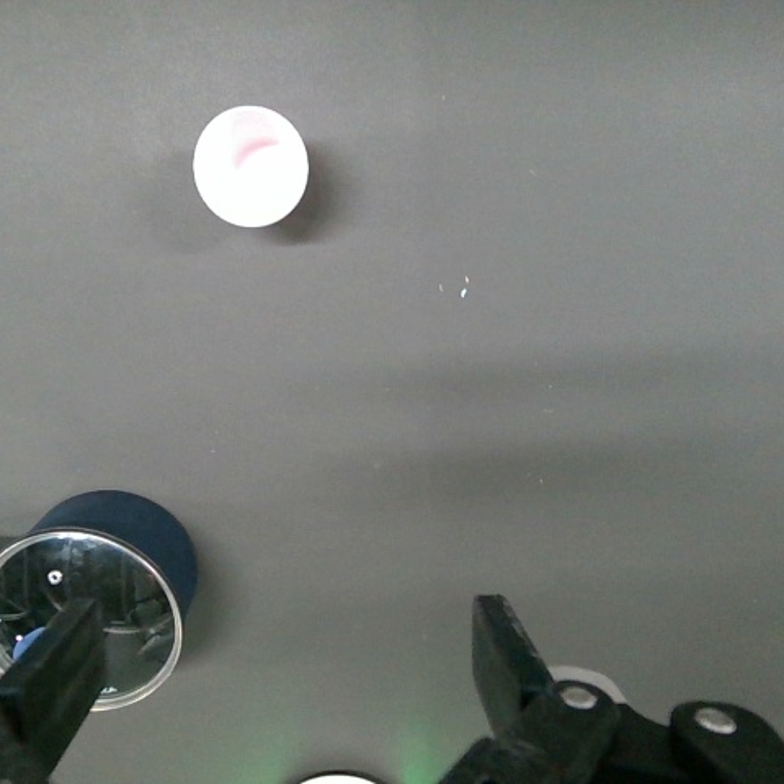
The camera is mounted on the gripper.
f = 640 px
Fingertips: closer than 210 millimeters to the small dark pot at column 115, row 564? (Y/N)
N.
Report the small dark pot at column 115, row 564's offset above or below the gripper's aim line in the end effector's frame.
106 millimeters down.
